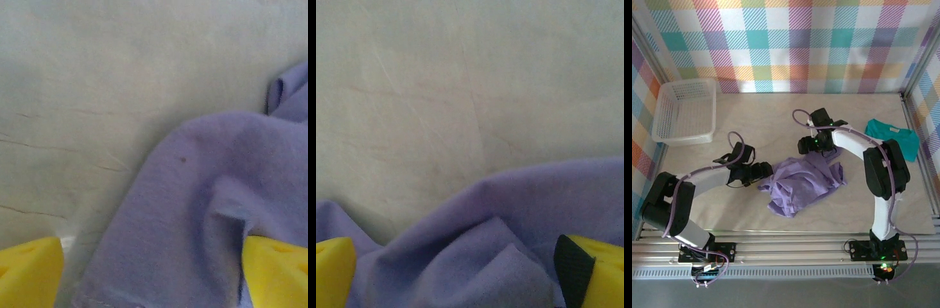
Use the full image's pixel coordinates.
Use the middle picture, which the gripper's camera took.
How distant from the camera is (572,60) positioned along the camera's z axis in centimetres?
12.1

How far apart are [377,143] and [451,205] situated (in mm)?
60

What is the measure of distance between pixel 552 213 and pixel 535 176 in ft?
0.064

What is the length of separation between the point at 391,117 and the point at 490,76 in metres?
0.057

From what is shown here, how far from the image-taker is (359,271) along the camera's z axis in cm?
12.3

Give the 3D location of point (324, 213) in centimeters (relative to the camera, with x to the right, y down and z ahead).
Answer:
(-8.1, 3.3, 13.3)

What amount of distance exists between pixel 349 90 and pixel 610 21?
135mm

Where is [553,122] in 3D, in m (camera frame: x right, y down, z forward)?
(0.040, -0.015, 0.124)

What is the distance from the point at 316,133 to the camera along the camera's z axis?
0.144m

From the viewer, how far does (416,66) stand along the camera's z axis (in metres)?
0.132

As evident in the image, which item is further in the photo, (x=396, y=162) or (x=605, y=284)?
(x=396, y=162)

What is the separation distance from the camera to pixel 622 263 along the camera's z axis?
0.073 meters

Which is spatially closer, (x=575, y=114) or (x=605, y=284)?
(x=605, y=284)

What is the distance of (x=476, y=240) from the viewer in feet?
0.325

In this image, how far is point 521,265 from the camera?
8.2cm

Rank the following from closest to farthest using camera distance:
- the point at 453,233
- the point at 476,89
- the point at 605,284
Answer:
the point at 605,284, the point at 453,233, the point at 476,89

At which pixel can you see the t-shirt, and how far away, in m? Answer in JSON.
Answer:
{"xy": [505, 238], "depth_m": 0.102}

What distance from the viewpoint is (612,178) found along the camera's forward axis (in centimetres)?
11.2
